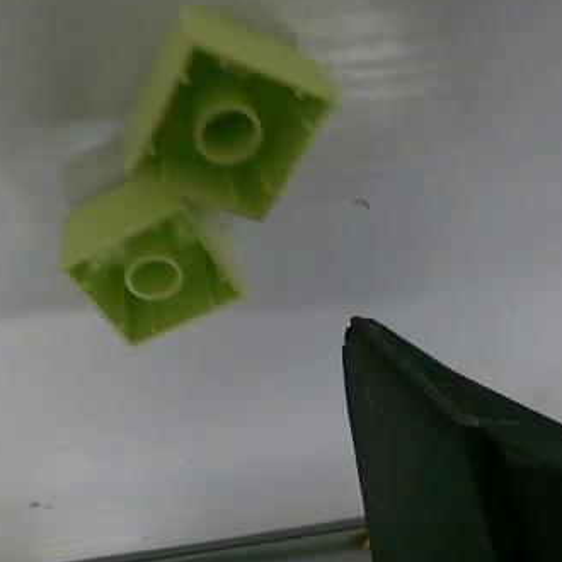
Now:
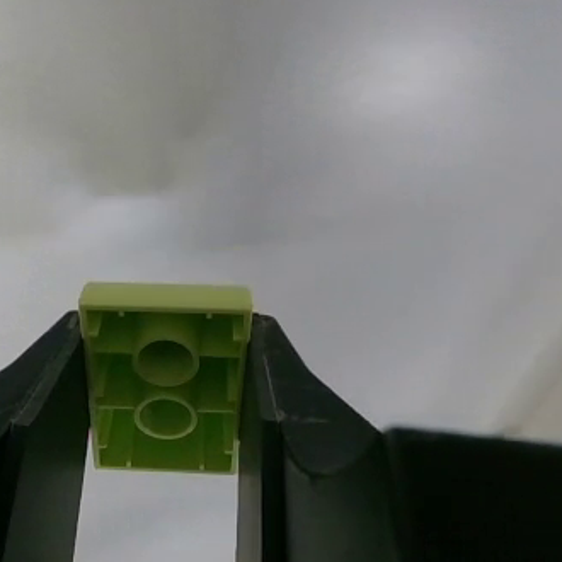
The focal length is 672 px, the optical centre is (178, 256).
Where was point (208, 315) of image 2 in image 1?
moved
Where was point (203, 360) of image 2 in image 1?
moved
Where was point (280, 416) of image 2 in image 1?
on the gripper
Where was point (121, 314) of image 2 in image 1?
moved
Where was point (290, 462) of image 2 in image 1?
on the gripper
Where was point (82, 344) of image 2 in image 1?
on the gripper
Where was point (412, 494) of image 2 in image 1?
on the gripper
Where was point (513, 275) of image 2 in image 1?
out of view
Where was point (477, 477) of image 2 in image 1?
on the gripper
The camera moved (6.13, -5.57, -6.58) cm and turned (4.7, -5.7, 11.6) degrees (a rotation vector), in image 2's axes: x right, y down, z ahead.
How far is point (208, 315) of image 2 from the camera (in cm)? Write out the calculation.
Match in image 1: it moved, so can't triangulate
Estimated depth: about 13.0 cm
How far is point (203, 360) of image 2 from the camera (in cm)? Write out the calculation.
Match in image 1: it moved, so can't triangulate
Estimated depth: about 13.7 cm
